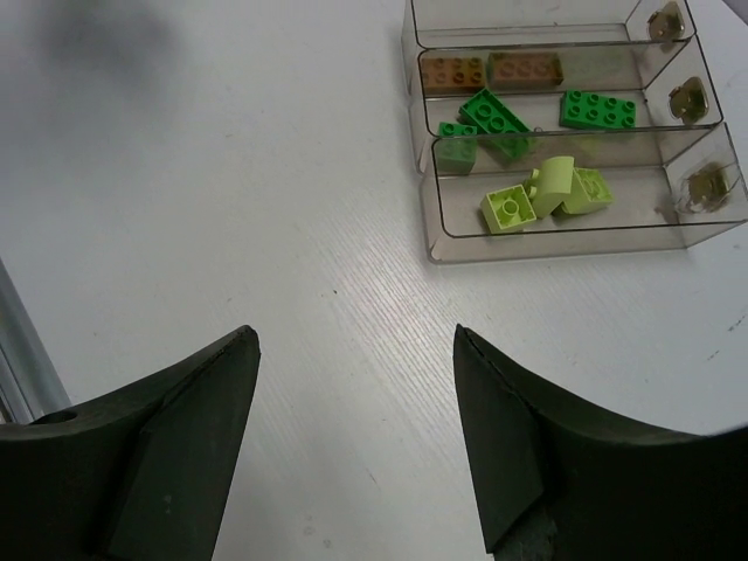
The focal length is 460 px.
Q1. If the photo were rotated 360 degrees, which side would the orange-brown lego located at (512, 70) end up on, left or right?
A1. right

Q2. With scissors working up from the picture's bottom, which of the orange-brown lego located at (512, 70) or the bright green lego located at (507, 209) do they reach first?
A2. the bright green lego

